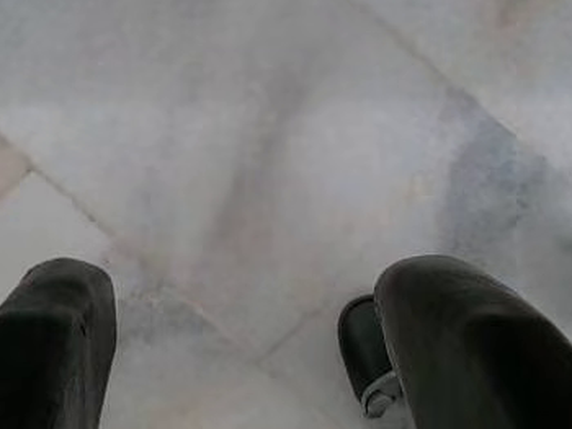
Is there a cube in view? no
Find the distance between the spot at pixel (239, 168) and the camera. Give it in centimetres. 64.6 cm
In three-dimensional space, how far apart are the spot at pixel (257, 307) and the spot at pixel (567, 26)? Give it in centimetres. 38.5 cm
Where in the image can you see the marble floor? (219, 101)
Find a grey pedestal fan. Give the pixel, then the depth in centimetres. can't see any grey pedestal fan
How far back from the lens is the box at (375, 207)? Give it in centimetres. no box in this image
